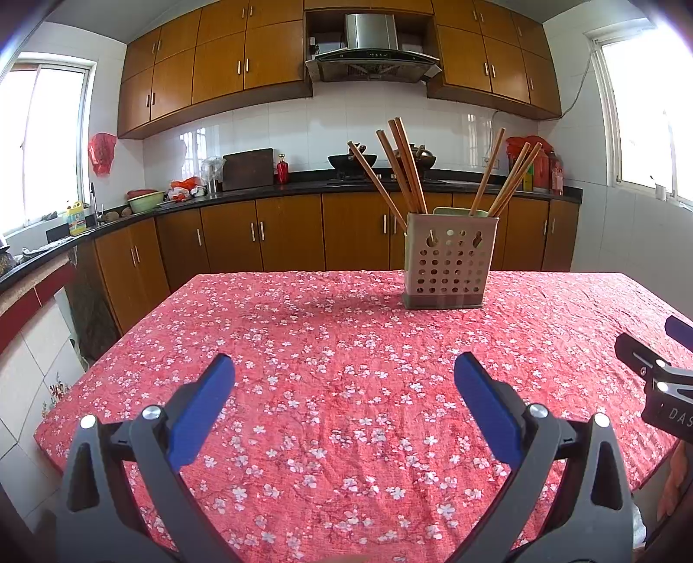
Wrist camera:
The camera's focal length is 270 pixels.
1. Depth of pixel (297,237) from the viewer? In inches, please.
59.0
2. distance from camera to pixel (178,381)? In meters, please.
0.242
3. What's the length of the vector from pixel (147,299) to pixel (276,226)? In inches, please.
38.0
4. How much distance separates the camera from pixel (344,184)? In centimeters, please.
145.6
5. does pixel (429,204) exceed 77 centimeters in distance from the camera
Yes
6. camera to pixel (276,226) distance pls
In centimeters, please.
146.9
